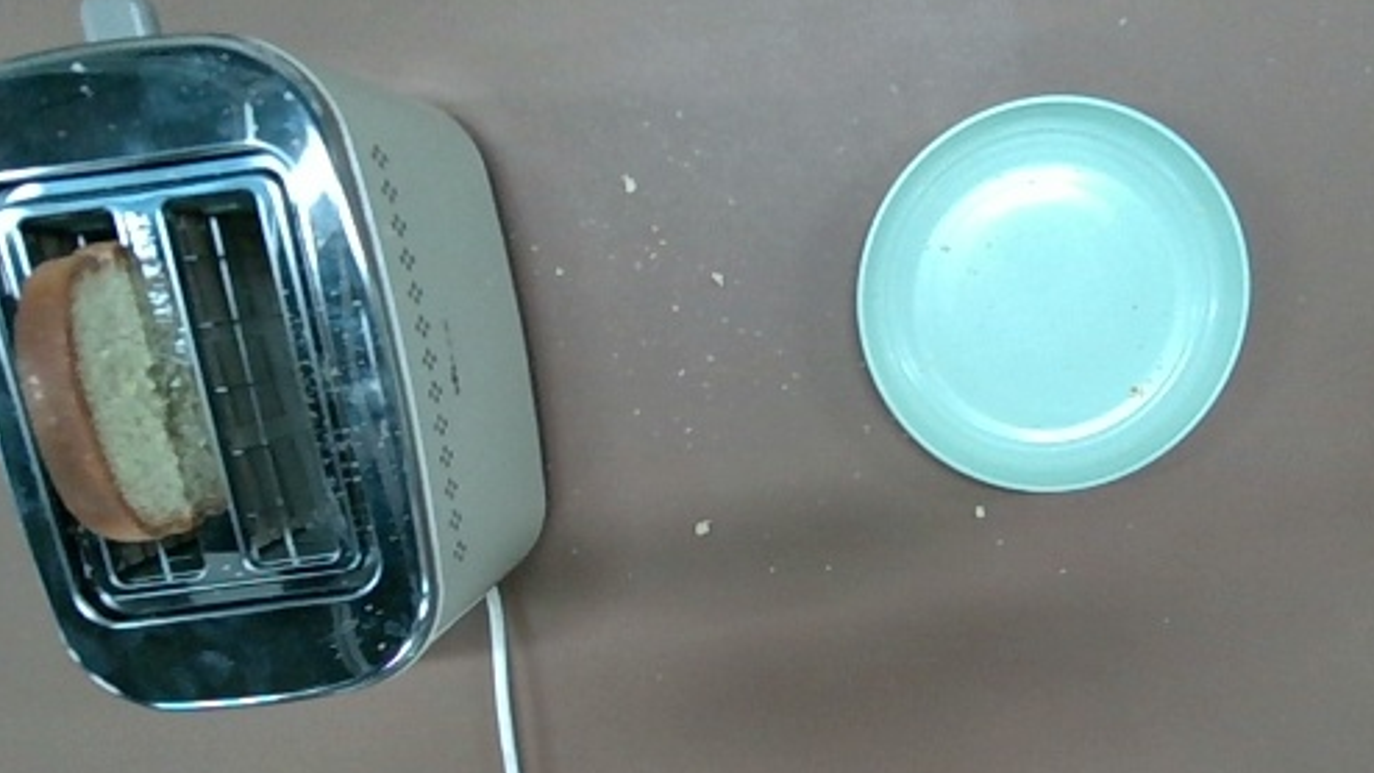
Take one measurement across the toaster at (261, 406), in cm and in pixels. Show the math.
True size ≈ 24.3 cm
Edges: (169, 36), (333, 691)
Size in pixels = √((333 - 169)² + (691 - 36)²) = 675 px
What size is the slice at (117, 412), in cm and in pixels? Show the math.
True size ≈ 9.9 cm
Edges: (69, 257), (156, 539)
Size in pixels = √((156 - 69)² + (539 - 257)²) = 295 px
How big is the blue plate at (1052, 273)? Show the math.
True size ≈ 19.8 cm
Edges: (1052, 98), (1052, 490)
Size in pixels = 490 - 98 = 392 px
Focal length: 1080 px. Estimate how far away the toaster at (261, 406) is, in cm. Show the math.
Depth = focal length · true size / size in pixels = 1080 · 24.3 / 675 = 38.9 cm
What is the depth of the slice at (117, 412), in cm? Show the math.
Depth = focal length · true size / size in pixels = 1080 · 9.9 / 295 = 36.2 cm
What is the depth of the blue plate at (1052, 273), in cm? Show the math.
Depth = focal length · true size / size in pixels = 1080 · 19.8 / 392 = 54.6 cm
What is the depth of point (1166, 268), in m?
0.56
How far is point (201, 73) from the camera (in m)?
0.37
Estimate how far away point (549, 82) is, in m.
0.54
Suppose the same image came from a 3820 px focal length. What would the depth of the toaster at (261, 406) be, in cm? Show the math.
Depth = focal length · true size / size in pixels = 3820 · 24.3 / 675 = 137.5 cm
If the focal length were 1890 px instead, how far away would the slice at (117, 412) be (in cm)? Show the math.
Depth = focal length · true size / size in pixels = 1890 · 9.9 / 295 = 63.4 cm
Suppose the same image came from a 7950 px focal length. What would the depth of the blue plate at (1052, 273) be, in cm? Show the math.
Depth = focal length · true size / size in pixels = 7950 · 19.8 / 392 = 401.6 cm
